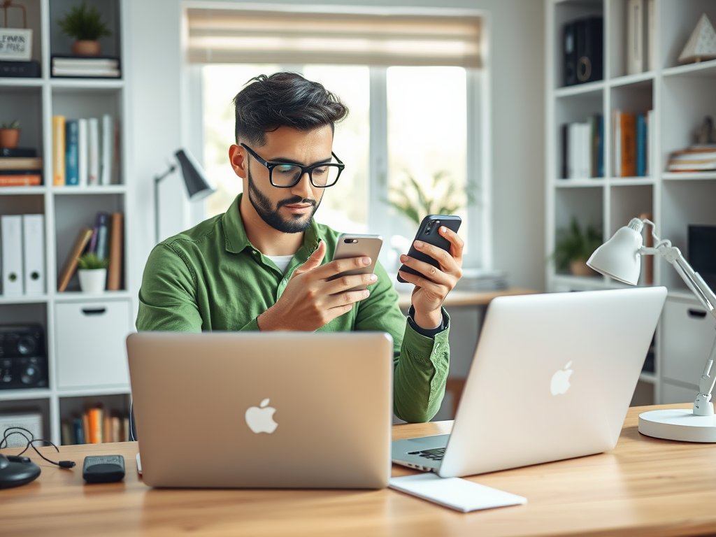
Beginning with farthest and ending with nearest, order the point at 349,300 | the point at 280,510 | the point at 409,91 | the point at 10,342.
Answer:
the point at 409,91, the point at 10,342, the point at 349,300, the point at 280,510

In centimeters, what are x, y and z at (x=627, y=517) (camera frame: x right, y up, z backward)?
(37, -34, -111)

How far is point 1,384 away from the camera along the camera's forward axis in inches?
123

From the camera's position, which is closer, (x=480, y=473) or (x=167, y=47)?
(x=480, y=473)

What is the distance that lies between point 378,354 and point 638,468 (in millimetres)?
528

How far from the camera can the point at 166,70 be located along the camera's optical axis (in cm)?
364

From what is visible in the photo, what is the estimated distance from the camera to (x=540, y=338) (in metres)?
1.25

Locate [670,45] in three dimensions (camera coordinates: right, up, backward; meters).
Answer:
(1.25, 0.89, -3.22)

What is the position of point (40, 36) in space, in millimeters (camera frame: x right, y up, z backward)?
(-1361, 996, -3463)

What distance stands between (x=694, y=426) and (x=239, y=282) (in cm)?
102

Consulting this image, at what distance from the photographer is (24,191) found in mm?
3143

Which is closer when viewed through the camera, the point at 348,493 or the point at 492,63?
the point at 348,493

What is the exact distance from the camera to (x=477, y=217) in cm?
418

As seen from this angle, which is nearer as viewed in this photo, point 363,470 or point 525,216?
point 363,470

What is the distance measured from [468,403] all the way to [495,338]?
107mm

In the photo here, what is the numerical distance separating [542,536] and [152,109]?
3.03 meters

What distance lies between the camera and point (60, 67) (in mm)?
3166

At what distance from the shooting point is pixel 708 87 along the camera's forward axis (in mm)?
3250

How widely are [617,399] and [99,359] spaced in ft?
7.65

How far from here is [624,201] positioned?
359 cm

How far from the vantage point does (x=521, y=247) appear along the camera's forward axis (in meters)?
4.16

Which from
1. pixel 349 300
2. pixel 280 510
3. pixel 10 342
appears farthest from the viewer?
pixel 10 342

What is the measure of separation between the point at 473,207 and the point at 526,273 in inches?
17.3
